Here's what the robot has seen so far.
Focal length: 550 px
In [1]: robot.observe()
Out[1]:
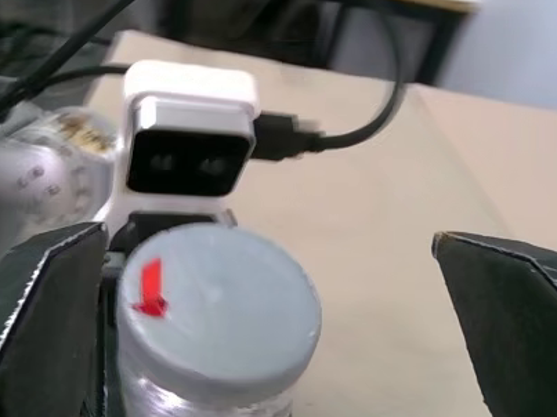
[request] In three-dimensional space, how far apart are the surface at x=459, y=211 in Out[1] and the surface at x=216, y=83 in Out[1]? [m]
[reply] 0.381 m
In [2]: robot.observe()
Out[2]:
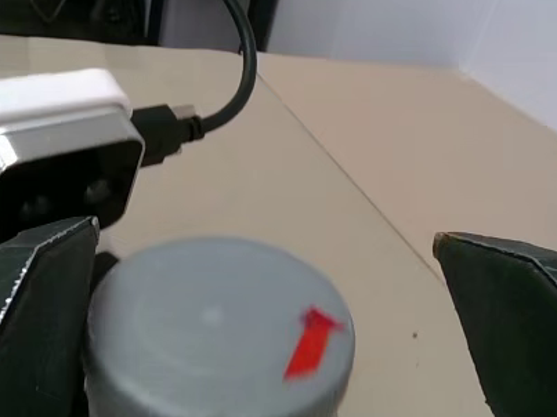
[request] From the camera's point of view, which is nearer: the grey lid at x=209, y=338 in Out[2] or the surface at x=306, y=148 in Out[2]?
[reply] the grey lid at x=209, y=338 in Out[2]
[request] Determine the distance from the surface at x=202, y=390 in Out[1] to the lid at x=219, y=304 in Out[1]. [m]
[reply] 0.019 m
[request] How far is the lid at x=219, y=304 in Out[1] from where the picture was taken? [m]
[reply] 0.125 m
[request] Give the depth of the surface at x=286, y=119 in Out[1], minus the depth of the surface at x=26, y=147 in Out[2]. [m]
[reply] 0.091 m
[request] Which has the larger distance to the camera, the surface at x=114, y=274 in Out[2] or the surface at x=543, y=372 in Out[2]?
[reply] the surface at x=114, y=274 in Out[2]
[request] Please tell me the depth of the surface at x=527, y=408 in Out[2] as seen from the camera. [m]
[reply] 0.080 m
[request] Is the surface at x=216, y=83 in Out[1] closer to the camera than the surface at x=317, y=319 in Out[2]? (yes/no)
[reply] no
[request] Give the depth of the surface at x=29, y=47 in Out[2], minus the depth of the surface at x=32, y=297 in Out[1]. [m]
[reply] 0.537 m
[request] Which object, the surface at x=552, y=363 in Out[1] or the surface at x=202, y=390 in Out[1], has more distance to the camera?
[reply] the surface at x=202, y=390 in Out[1]
